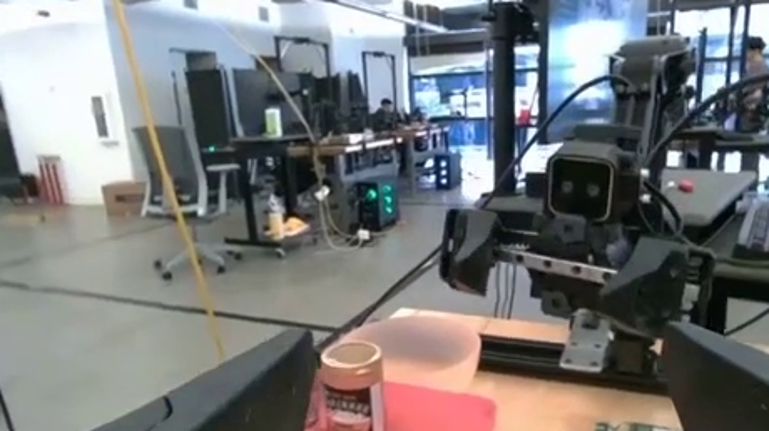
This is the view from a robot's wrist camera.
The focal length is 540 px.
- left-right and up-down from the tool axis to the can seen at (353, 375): 9 centimeters left / 23 centimeters down
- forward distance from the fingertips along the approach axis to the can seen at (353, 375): 34 centimeters
